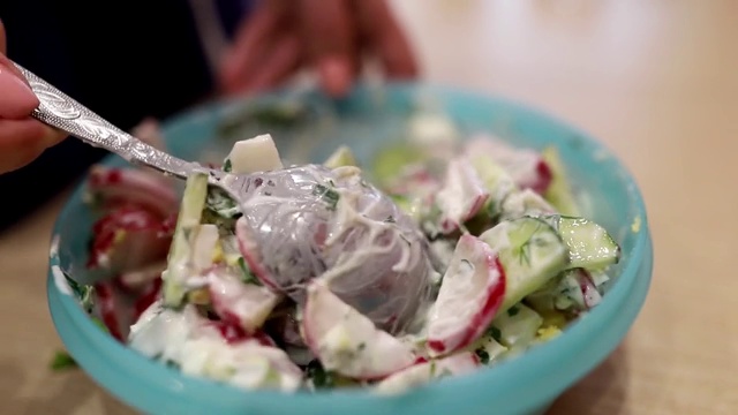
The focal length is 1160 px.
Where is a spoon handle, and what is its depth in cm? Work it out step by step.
Location: (97, 129)
Edge pixels: (14, 62), (187, 175)
Size in the image = sqrt((187 - 14)^2 + (175 - 62)^2) = 207 px
Real size: about 5.5 cm
Distance from the camera = focal length * real size / size in the image = 1160 * 5.5 / 207 = 30.8 cm
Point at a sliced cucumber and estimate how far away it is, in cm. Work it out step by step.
Location: (183, 238)
Edge pixels: (167, 306), (198, 173)
Size in the image = sqrt((198 - 167)^2 + (306 - 173)^2) = 137 px
Real size: about 3.4 cm
Distance from the camera = focal length * real size / size in the image = 1160 * 3.4 / 137 = 28.8 cm
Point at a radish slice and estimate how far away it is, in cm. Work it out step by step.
Location: (466, 297)
Edge pixels: (444, 353), (486, 243)
Size in the image = sqrt((486 - 444)^2 + (353 - 243)^2) = 118 px
Real size: about 2.9 cm
Distance from the camera = focal length * real size / size in the image = 1160 * 2.9 / 118 = 28.5 cm
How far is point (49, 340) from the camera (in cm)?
36.1
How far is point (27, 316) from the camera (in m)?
0.372
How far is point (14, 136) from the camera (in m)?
0.294
